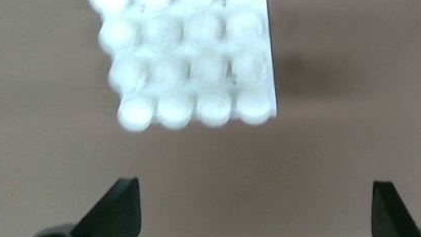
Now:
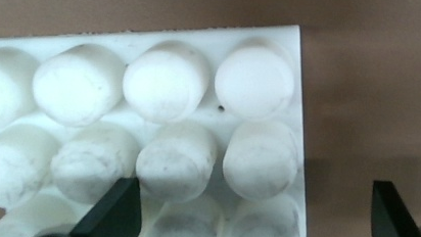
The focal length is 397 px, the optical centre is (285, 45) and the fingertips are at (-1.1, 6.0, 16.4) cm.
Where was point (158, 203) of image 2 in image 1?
[195, 51]
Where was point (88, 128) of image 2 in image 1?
[160, 12]
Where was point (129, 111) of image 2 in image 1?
[179, 2]
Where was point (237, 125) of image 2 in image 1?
[232, 9]
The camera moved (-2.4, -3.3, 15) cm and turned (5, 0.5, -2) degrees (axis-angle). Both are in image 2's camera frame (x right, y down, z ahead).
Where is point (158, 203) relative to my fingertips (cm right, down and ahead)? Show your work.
Same point in image 1: (195, 51)
Lens distortion: small
Corrected for the turn = (195, 51) rotated by (-5, -0.5, 2) degrees = (190, 83)
Disparity in y = 83 - 203 = -120 px
Pixels from centre = 83 - 45 = 38 px
Depth = (focal length × move down - pixels from centre × move ahead) / disparity = (397 × (-3.3) - 38 × 15) / (-120) = (-1310.1 - 570) / (-120) = -1880.1 / (-120) = 15.7 cm
Right of the camera = (x - centre x) × depth / focal length = (158 - 285) × 15.7 / 397 = -5.0 cm
Down from the camera = (y - centre y) × depth / focal length = (203 - 45) × 15.7 / 397 = 6.2 cm
Offset = (right, down, depth) - fingertips = (-5.0, 6.2, 15.7) - (-1.1, 6.0, 16.4) = (-3.9, 0.2, -0.7) cm
Would the fingertips close on that exact spot? maybe
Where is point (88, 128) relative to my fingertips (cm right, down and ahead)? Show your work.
Same point in image 1: (160, 12)
Lens distortion: small
Corrected for the turn = (160, 12) rotated by (-5, -0.5, 2) degrees = (157, 42)
Disparity in y = 42 - 128 = -86 px
Pixels from centre = 42 - 45 = -3 px
Depth = (focal length × move down - pixels from centre × move ahead) / disparity = (397 × (-3.3) - (-3) × 15) / (-86) = (-1310.1 - (-45)) / (-86) = -1265.1 / (-86) = 14.7 cm
Right of the camera = (x - centre x) × depth / focal length = (88 - 285) × 14.7 / 397 = -7.3 cm
Down from the camera = (y - centre y) × depth / focal length = (128 - 45) × 14.7 / 397 = 3.1 cm
Offset = (right, down, depth) - fingertips = (-7.3, 3.1, 14.7) - (-1.1, 6.0, 16.4) = (-6.2, -2.9, -1.7) cm
Would the fingertips close on that exact spot? no
